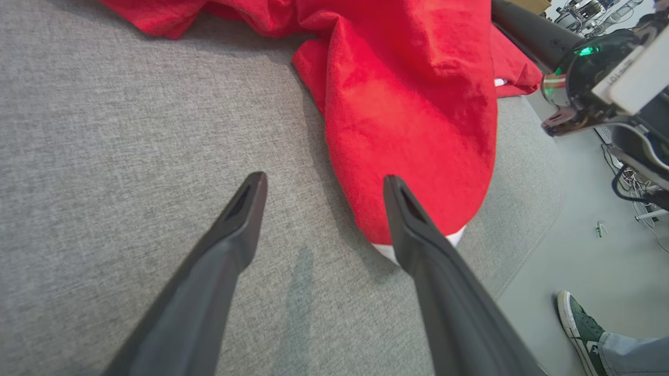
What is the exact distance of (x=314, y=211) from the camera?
0.150 m

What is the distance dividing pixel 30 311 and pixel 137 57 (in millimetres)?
108

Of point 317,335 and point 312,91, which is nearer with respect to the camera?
point 317,335

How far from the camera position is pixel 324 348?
13.4 centimetres

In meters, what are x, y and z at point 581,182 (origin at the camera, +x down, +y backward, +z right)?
(-0.029, -1.417, 1.178)

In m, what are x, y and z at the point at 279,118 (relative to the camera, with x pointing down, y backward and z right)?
(-0.039, -0.156, -0.030)

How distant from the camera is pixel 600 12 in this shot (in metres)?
1.984

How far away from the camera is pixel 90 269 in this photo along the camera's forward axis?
0.092 m

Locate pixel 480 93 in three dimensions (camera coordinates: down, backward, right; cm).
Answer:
(-5.7, -17.4, 8.7)

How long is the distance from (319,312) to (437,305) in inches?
3.16

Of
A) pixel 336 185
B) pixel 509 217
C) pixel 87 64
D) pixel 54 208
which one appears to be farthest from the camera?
pixel 509 217

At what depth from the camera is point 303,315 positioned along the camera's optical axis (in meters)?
0.131

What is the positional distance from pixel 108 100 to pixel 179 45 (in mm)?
48

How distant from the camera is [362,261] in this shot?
0.520 ft

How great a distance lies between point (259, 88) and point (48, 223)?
0.110 meters

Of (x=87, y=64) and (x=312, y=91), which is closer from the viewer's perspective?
(x=87, y=64)

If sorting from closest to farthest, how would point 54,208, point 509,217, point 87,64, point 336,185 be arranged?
point 54,208, point 87,64, point 336,185, point 509,217

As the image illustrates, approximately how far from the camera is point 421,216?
8.8 cm

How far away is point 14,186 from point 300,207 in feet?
0.354

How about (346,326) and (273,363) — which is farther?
(346,326)

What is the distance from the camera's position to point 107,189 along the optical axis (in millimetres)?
101

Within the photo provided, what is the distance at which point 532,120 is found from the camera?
412mm

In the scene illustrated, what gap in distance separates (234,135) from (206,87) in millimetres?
29
